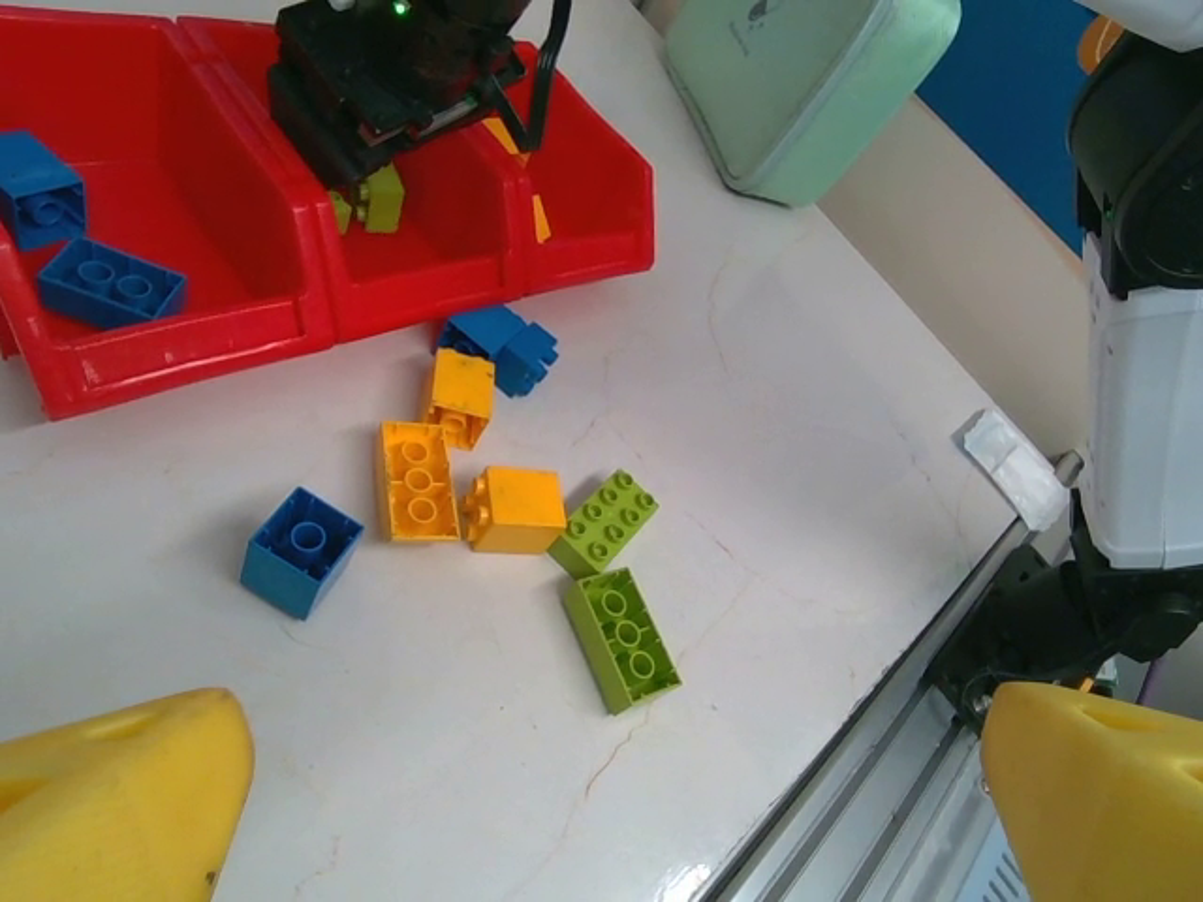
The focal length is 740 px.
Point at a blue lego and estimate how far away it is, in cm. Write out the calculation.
Position in the image: (297, 553)
Edge pixels: (266, 601), (329, 505)
Span in the image = sqrt((329 - 266)^2 + (601 - 505)^2) = 115 px
Physical span: about 4.7 cm
Distance from the camera = focal length * physical span / span in the image = 740 * 4.7 / 115 = 30.2 cm
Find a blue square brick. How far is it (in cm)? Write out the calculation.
Position in the image: (523, 361)
Edge pixels: (507, 343), (542, 378)
Span in the image = sqrt((542 - 507)^2 + (378 - 343)^2) = 49 px
Physical span: about 2.7 cm
Distance from the camera = focal length * physical span / span in the image = 740 * 2.7 / 49 = 40.8 cm
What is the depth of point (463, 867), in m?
0.29
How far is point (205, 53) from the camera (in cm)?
35.6
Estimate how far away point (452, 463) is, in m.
0.39
